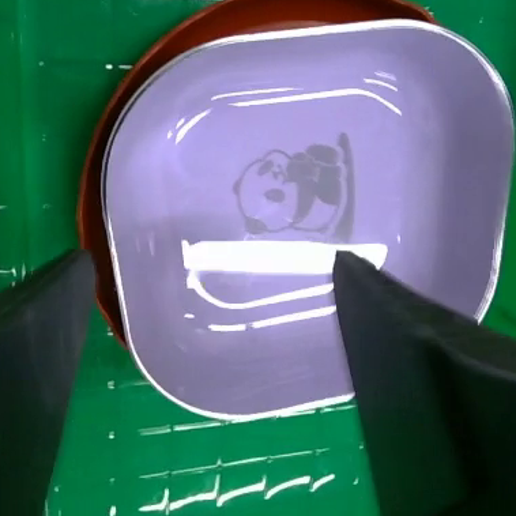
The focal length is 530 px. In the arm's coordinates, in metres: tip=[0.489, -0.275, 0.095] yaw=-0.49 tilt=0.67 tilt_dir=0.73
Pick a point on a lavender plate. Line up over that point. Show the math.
Lavender plate: at (277, 150)
Spot straight below the gripper: (180, 213)
Offset right in the picture ≈ 0.036 m
Offset up in the picture ≈ 0.022 m
Picture right, in the arm's axes = (cos(yaw), sin(yaw)) = (cos(-0.49), sin(-0.49)) = (0.882, -0.471)
Picture up, in the arm's axes = (-sin(yaw), cos(yaw)) = (0.471, 0.882)
Move = offset right · picture right + offset up · picture up = 0.036 · (0.882, -0.471) + 0.022 · (0.471, 0.882) = (0.042, 0.002) m
Target = tip + move = (0.489, -0.275) + (0.042, 0.002) = (0.531, -0.273) m
Length of the move = √(0.042² + 0.002²) = 0.042 m
Already lined up (within 0.02 m)? 0.042 ≥ 0.02, so no
